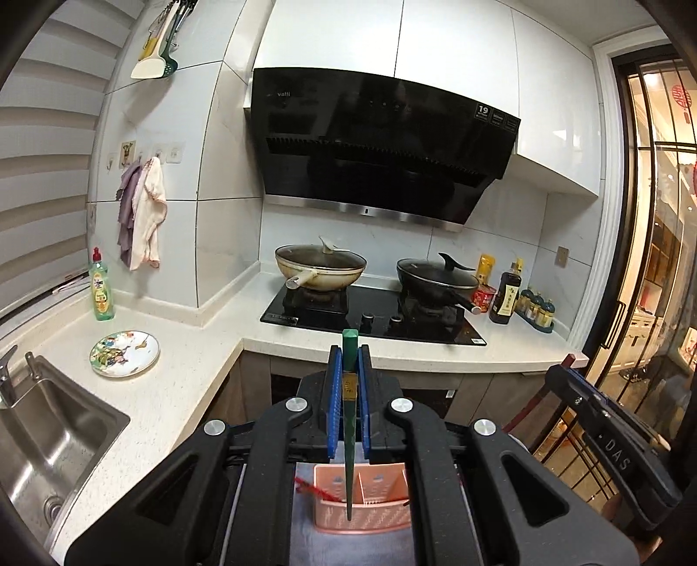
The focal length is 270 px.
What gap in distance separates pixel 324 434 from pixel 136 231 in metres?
0.74

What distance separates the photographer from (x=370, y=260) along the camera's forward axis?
123.4 cm

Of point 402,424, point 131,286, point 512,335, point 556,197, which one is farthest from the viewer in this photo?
point 556,197

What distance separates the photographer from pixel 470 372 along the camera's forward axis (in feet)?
2.40

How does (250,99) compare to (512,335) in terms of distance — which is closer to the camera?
(250,99)

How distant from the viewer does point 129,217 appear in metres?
0.53

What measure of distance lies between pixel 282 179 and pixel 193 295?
0.60 metres

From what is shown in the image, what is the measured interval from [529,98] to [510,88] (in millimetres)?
91

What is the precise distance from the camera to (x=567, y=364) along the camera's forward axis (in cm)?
13.9

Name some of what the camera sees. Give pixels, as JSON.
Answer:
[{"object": "grey-blue mat", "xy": [305, 544]}, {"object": "pink perforated utensil basket", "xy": [362, 518]}, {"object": "red chopstick", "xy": [312, 488]}, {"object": "green chopstick", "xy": [349, 436]}]

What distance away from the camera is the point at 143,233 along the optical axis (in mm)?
550

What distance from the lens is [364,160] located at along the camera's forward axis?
937 millimetres

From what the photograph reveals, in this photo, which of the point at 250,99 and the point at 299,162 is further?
the point at 299,162

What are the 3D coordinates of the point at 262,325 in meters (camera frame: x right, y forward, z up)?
(-0.261, 0.766, -0.128)

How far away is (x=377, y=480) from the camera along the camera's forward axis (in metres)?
0.31

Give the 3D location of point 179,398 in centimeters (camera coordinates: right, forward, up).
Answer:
(-33.9, 42.0, -23.2)

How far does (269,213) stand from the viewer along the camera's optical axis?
1.16 metres

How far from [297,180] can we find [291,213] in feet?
0.62
